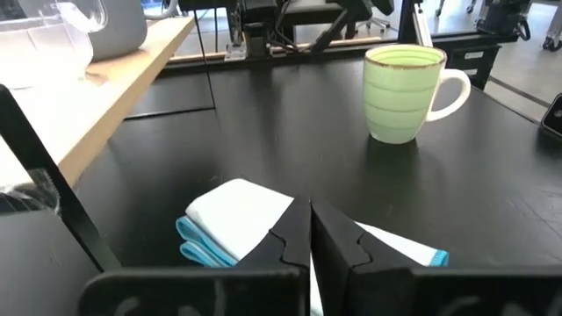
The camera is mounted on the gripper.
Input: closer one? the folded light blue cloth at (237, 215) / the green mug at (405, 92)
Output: The folded light blue cloth.
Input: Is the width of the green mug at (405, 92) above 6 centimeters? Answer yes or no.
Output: Yes.
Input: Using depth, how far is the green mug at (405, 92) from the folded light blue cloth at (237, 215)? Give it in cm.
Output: 22.0 centimeters.
